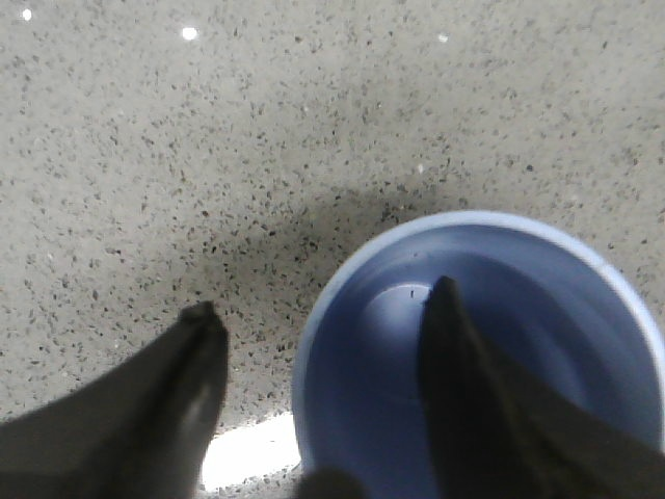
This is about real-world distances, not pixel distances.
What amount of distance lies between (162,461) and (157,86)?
18.5 cm

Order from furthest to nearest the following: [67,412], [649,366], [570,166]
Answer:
[570,166]
[649,366]
[67,412]

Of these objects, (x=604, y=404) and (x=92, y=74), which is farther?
(x=92, y=74)

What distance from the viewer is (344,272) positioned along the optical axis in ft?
0.479

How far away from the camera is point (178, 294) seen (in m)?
0.215

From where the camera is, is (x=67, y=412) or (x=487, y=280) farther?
(x=487, y=280)

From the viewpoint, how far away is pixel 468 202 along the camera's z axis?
217 millimetres

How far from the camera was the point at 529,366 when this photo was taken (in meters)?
0.162

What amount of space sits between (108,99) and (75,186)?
0.136 feet

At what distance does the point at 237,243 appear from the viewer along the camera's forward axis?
217 mm

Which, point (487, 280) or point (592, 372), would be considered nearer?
point (592, 372)

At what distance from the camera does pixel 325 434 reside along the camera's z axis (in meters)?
0.148

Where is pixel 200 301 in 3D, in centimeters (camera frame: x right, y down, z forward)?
(-5.6, 3.2, 21.5)

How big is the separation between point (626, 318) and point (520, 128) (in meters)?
0.104

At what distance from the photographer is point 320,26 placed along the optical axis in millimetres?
230

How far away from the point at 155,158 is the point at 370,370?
0.129 m

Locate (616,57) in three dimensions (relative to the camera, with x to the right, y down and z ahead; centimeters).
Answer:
(12.3, -7.3, 22.4)

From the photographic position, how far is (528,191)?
216 mm

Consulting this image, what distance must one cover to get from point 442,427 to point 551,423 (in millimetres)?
38

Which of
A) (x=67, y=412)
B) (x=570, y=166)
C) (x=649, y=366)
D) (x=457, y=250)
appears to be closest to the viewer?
(x=67, y=412)

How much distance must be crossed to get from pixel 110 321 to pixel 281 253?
76 mm

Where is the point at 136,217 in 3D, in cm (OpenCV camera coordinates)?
(-8.5, -0.4, 22.0)

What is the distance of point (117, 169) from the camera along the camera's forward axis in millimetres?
224
